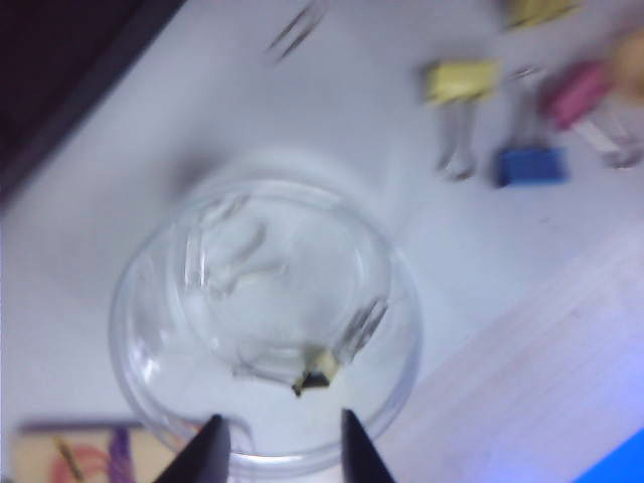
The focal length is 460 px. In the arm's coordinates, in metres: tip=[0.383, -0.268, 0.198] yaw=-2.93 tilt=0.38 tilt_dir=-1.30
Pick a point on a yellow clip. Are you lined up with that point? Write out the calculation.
Yellow clip: at (455, 81)
Going straight down, the gripper lands at: (315, 293)
Gap right in the picture ≈ 0.055 m
Gap up in the picture ≈ 0.093 m
Picture right, in the arm's axes = (cos(yaw), sin(yaw)) = (cos(-2.93), sin(-2.93)) = (-0.978, -0.210)
Picture up, in the arm's axes = (-sin(yaw), cos(yaw)) = (0.210, -0.978)
Move = gap right × picture right + gap up × picture up = 0.055 × (-0.978, -0.210) + 0.093 × (0.210, -0.978) = (-0.034, -0.103) m
New position = tip + move = (0.383, -0.268) + (-0.034, -0.103) = (0.349, -0.371) m
Length of the move = √((-0.034)² + (-0.103)²) = 0.108 m
Lined up (within 0.02 m)? 0.108 ≥ 0.02, so no
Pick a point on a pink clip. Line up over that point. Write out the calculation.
Pink clip: at (585, 90)
Going straight down, the gripper lands at: (315, 293)
Gap right in the picture ≈ 0.107 m
Gap up in the picture ≈ 0.090 m
Picture right, in the arm's axes = (cos(yaw), sin(yaw)) = (cos(-2.93), sin(-2.93)) = (-0.978, -0.210)
Picture up, in the arm's axes = (-sin(yaw), cos(yaw)) = (0.210, -0.978)
Move = gap right × picture right + gap up × picture up = 0.107 × (-0.978, -0.210) + 0.090 × (0.210, -0.978) = (-0.086, -0.110) m
New position = tip + move = (0.383, -0.268) + (-0.086, -0.110) = (0.297, -0.378) m
Length of the move = √((-0.086)² + (-0.110)²) = 0.140 m
Lined up before the move (within 0.02 m)? 0.140 ≥ 0.02, so no
